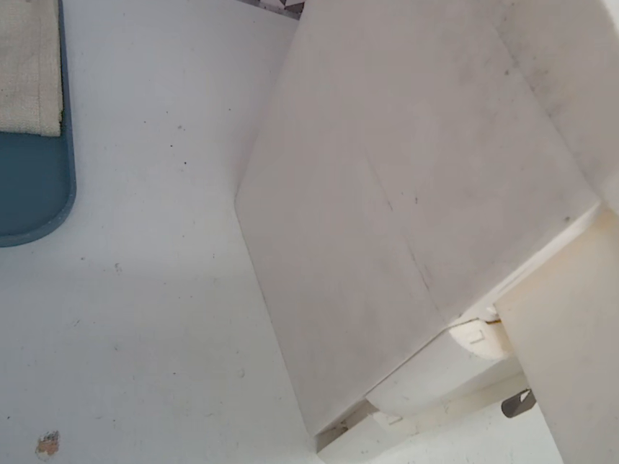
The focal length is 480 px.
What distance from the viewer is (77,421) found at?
0.265m

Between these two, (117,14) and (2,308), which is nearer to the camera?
(2,308)

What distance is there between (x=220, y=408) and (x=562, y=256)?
21.3 centimetres

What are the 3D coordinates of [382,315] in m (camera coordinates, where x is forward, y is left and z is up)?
(0.214, -0.035, -0.036)

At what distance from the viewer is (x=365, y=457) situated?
271 mm

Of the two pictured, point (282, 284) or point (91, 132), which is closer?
point (282, 284)

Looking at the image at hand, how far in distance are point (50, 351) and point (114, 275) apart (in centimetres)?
5.1

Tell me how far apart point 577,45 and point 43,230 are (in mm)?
289

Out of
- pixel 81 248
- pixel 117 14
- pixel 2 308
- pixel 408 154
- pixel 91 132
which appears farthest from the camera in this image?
pixel 117 14

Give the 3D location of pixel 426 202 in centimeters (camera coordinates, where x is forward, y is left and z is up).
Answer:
(18.0, -4.7, 1.0)

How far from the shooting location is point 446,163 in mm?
169

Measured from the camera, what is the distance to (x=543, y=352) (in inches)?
6.46

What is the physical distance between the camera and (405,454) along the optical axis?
314mm

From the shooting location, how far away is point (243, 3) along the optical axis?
512mm

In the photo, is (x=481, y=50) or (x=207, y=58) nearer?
(x=481, y=50)

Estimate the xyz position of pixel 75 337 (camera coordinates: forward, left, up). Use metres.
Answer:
(0.285, 0.124, -0.055)

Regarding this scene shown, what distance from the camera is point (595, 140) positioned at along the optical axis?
118mm

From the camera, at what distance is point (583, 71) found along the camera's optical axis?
0.119 metres

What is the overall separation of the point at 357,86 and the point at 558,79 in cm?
10.1

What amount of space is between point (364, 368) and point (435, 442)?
0.134 m

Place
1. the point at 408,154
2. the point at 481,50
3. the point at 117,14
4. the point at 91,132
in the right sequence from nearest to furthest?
1. the point at 481,50
2. the point at 408,154
3. the point at 91,132
4. the point at 117,14

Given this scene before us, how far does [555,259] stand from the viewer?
0.151m

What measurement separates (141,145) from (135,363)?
5.94 inches
